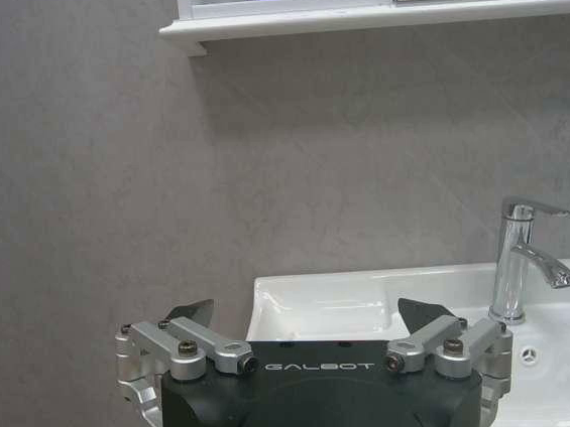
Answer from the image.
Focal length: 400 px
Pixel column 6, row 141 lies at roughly 25 in from the camera.
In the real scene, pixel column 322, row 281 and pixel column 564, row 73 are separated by 19 in, point to point.
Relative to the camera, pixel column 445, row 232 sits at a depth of 26 in.
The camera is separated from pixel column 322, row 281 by 26 in.
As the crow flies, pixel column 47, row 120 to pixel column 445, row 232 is 26 in.
